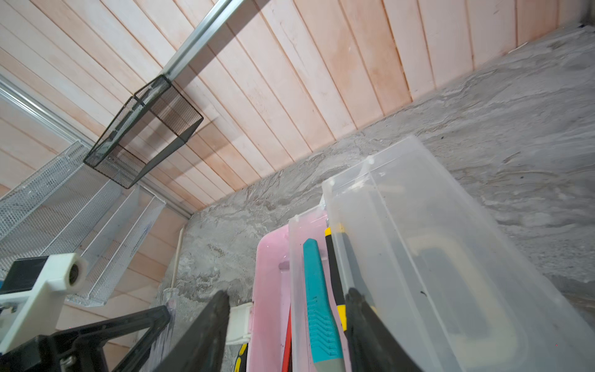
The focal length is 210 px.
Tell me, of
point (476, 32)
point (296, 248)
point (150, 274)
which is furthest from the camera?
point (150, 274)

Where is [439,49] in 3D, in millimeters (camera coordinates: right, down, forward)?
(328, -260, 432)

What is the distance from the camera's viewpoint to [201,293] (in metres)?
0.54

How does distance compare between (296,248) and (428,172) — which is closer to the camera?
(428,172)

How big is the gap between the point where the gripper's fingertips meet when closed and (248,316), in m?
0.27

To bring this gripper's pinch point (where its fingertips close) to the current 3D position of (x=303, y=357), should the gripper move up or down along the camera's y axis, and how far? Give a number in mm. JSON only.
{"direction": "down", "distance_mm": 124}

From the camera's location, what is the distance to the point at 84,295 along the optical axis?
51.9cm

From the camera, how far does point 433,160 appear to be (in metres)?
0.21

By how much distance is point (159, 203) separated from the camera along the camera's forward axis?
764 mm

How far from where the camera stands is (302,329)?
0.24m

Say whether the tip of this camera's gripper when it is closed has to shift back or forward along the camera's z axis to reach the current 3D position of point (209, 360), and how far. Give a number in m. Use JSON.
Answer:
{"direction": "back", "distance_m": 0.022}

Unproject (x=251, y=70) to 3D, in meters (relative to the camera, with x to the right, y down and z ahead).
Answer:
(-0.079, -0.262, 0.517)

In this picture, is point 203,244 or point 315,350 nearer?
point 315,350

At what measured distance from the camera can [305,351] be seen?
226 mm

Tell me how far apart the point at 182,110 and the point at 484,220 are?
66.8 centimetres

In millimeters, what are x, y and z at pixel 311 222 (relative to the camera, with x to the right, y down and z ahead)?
(47, 61, 338)

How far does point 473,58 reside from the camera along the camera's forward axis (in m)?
0.43

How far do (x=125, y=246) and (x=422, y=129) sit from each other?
84.9cm

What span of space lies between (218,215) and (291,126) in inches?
15.53

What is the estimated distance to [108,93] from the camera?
0.61m

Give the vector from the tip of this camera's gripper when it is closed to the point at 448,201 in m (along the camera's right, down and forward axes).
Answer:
(0.149, -0.034, 0.091)

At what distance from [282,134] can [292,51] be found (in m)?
0.21

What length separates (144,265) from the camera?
76.0 cm

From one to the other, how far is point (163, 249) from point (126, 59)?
2.058 feet

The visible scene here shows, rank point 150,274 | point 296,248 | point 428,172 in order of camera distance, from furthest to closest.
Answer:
point 150,274 > point 296,248 > point 428,172

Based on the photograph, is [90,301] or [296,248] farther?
[90,301]

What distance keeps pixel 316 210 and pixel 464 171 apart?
0.23 meters
